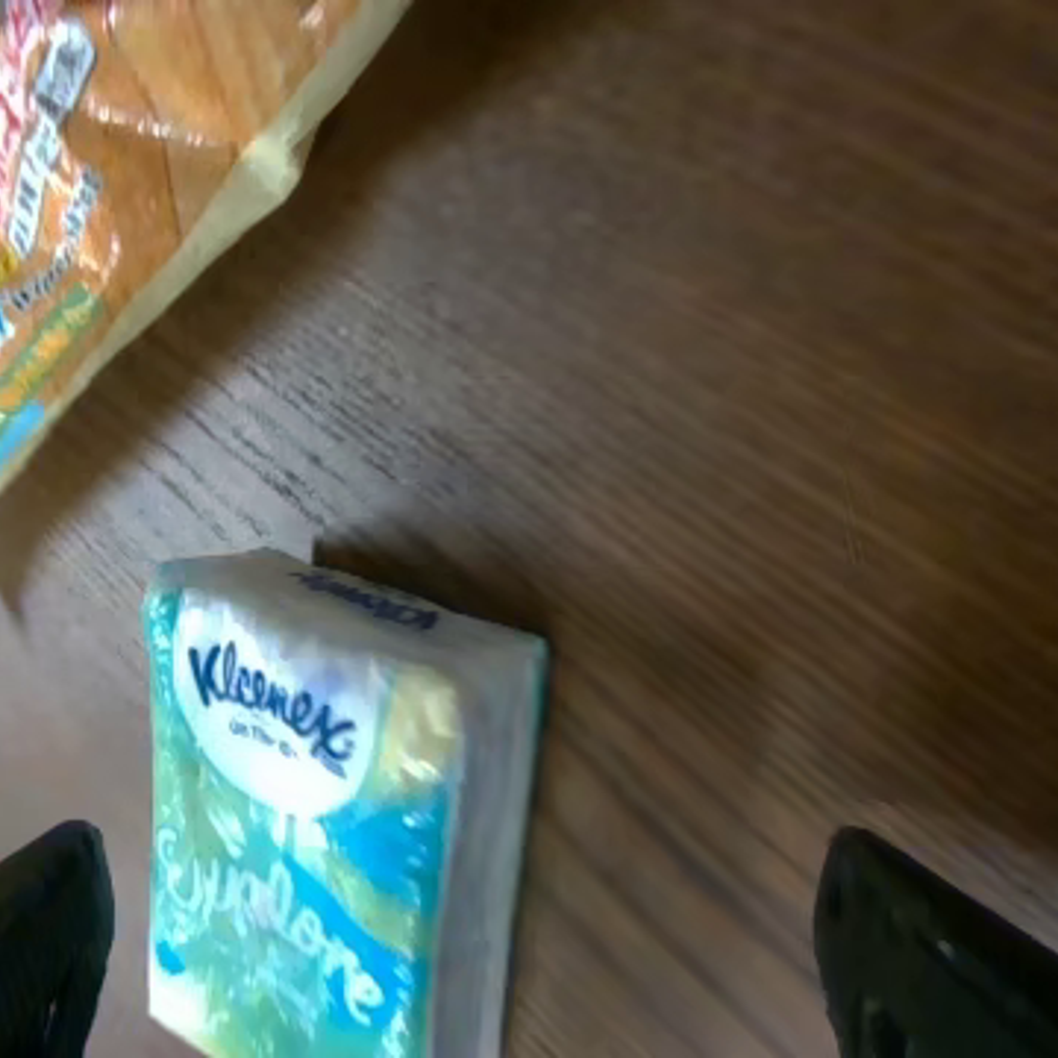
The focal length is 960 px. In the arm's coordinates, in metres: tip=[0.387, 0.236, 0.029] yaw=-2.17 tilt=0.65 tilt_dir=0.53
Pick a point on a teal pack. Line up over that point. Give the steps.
Teal pack: at (345, 700)
Spot straight below the gripper: (625, 751)
Error right in the picture ≈ -0.025 m
Error up in the picture ≈ 0.010 m
Picture right, in the arm's axes = (cos(yaw), sin(yaw)) = (cos(-2.17), sin(-2.17)) = (-0.564, -0.826)
Picture up, in the arm's axes = (-sin(yaw), cos(yaw)) = (0.826, -0.564)
Move = error right · picture right + error up · picture up = -0.025 · (-0.564, -0.826) + 0.010 · (0.826, -0.564) = (0.022, 0.015) m
Target = tip + move = (0.387, 0.236) + (0.022, 0.015) = (0.409, 0.251) m
Distance to move = √(0.022² + 0.015²) = 0.027 m
Lined up before the move (within 0.02 m)? 0.027 ≥ 0.02, so no
